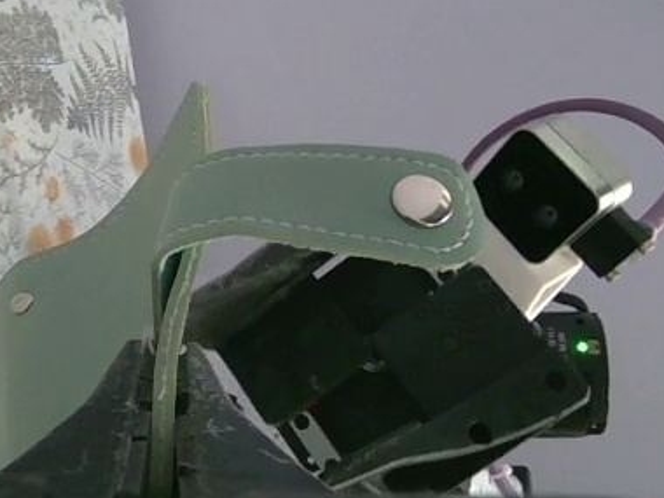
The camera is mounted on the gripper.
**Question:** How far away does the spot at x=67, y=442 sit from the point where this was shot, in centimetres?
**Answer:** 8.4 cm.

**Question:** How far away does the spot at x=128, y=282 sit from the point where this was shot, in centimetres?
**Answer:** 16.8 cm.

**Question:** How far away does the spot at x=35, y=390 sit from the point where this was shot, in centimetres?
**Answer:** 17.3 cm.

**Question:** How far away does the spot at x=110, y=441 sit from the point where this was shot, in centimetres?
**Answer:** 8.5 cm.

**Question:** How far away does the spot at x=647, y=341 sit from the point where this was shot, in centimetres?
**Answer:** 77.0 cm.

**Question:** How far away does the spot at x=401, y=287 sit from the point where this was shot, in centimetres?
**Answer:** 29.7 cm.

